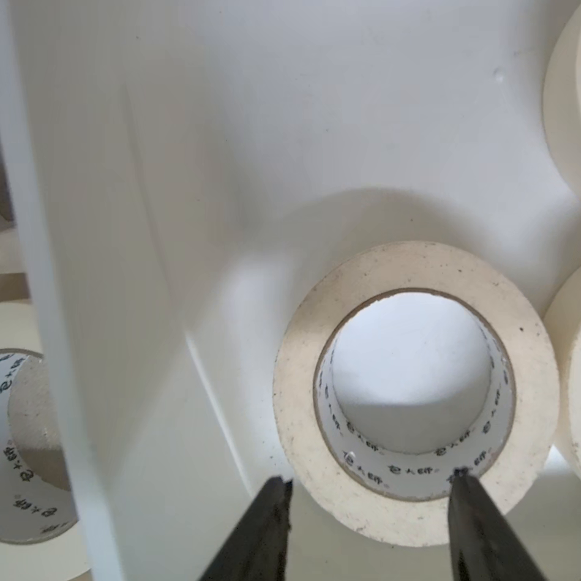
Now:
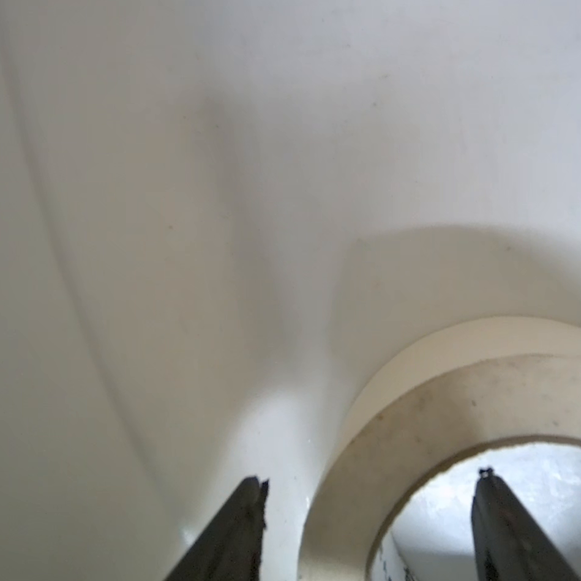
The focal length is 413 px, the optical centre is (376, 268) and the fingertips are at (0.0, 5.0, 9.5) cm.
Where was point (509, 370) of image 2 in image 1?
[382, 253]
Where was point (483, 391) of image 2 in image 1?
[369, 267]
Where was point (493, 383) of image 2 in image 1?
[374, 261]
